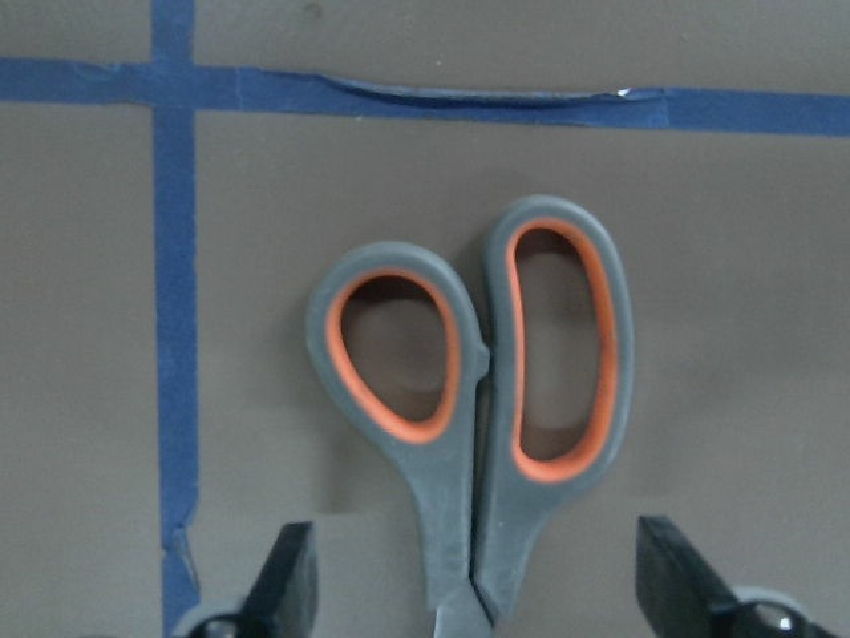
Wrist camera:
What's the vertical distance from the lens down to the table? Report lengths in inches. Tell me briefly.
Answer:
The camera is at 6.0 in.
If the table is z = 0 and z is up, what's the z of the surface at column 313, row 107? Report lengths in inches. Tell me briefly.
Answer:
It's 0.0 in up.
